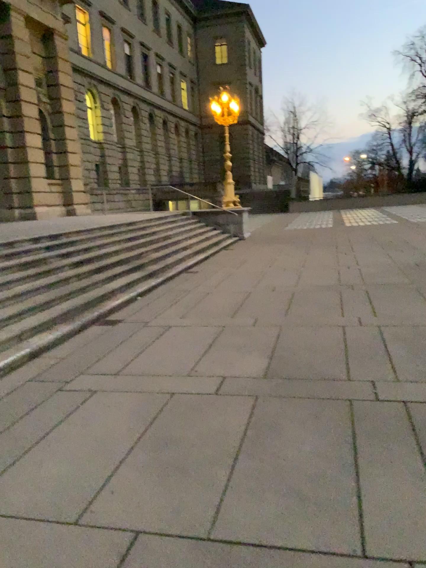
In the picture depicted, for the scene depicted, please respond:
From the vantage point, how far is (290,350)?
4992 mm

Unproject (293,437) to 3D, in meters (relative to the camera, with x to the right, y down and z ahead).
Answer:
(0.56, 1.10, 3.25)

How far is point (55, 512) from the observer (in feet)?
8.55

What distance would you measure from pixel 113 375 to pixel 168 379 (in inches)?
23.0

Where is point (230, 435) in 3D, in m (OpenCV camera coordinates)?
(0.13, 1.11, 3.34)

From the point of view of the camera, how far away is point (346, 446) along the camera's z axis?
3092 mm

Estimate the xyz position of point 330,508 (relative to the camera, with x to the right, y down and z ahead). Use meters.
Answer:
(0.63, 1.22, 2.49)

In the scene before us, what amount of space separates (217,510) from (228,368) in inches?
83.9

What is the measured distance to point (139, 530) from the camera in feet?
7.97

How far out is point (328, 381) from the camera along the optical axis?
4.12m

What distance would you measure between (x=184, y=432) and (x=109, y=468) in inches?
24.1

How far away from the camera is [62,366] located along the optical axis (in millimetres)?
4902

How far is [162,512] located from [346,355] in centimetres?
275

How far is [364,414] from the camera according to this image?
3.49 m

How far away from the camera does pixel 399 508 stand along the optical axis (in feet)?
8.09

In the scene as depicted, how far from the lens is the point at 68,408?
3.96 meters
